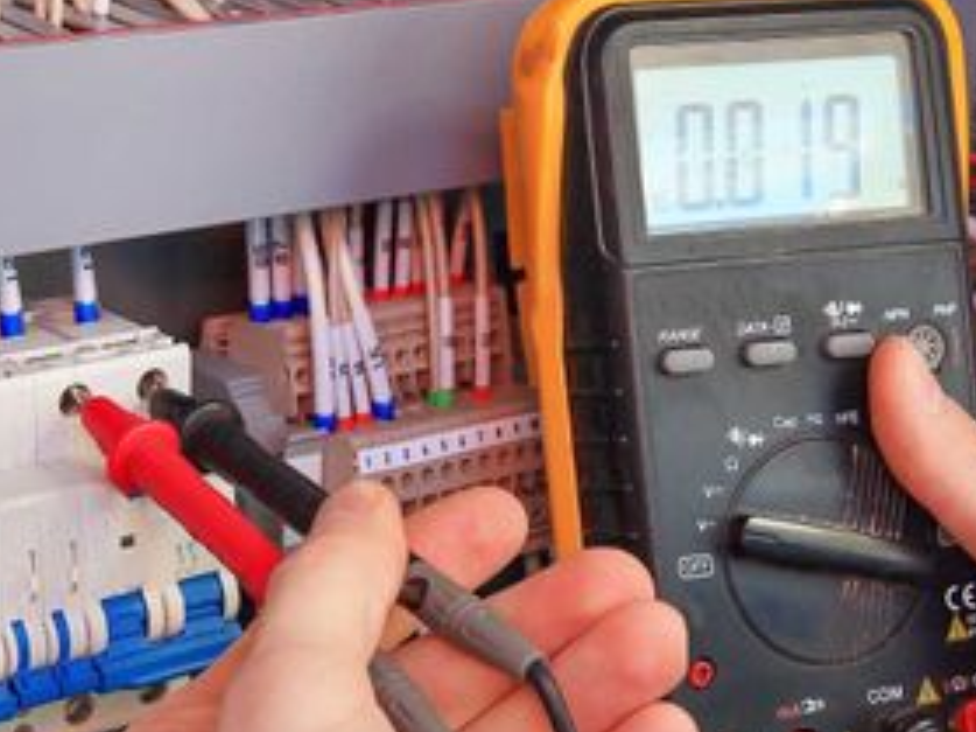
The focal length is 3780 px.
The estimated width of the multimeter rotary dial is 46 mm.
